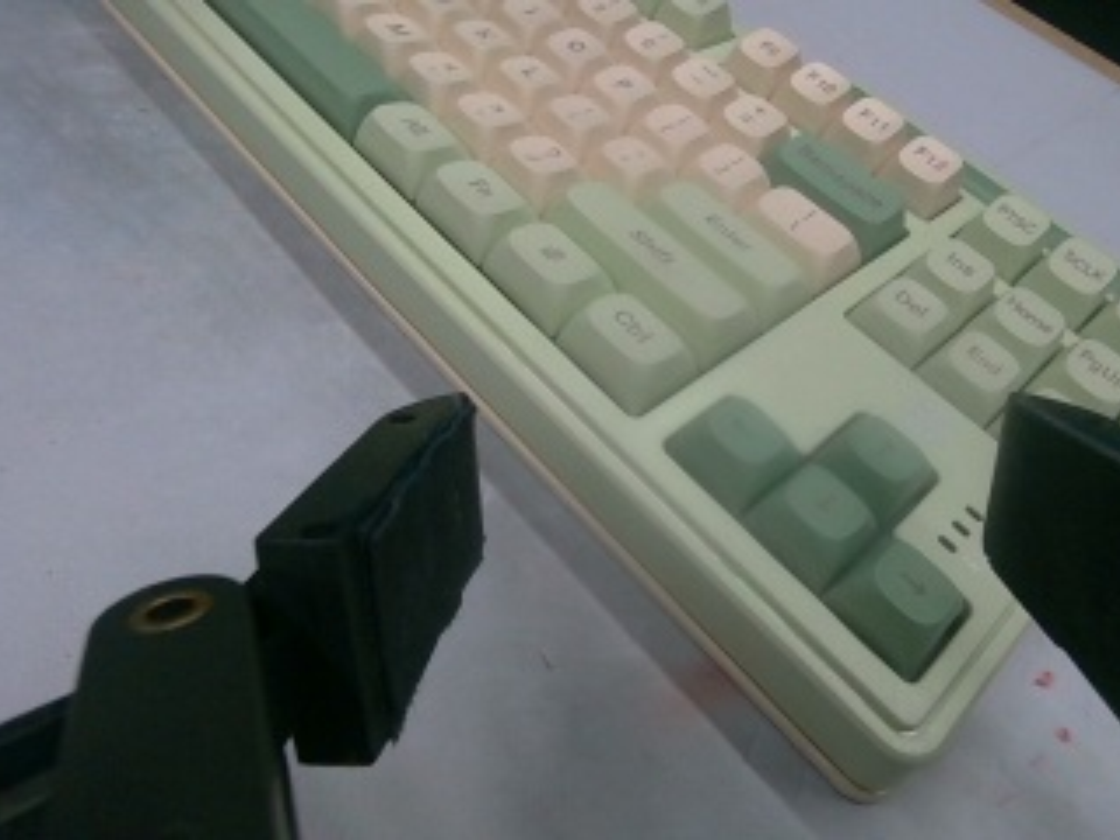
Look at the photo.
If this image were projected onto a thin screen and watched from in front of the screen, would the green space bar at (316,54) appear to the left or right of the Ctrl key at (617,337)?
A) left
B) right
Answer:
A
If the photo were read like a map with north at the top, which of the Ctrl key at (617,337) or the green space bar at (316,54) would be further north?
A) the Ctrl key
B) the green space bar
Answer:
B
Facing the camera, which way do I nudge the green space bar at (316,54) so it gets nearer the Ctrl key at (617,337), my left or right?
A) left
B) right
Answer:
A
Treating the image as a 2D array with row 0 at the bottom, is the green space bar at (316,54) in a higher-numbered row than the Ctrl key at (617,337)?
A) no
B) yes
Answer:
B
